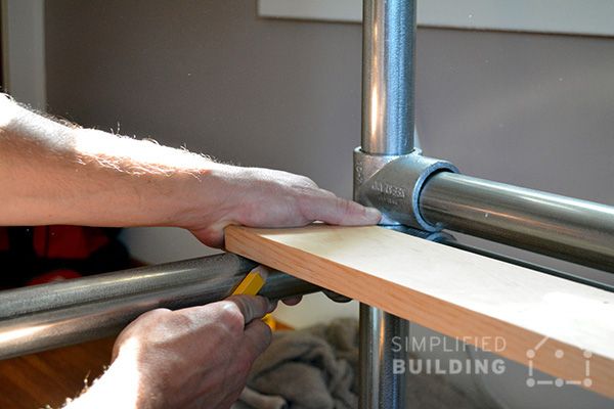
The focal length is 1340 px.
For this image, determine the depth of the pipe joint connector at pixel [396, 185]. Use metres. No need to be exact.
1.03
Give me the range from the camera to the spot at pixel [399, 85]. Use metres. No need to be exact.
1.04
Can you tell me which is farther away, the spot at pixel [459, 56] or the spot at pixel [231, 314]?
spot at pixel [459, 56]
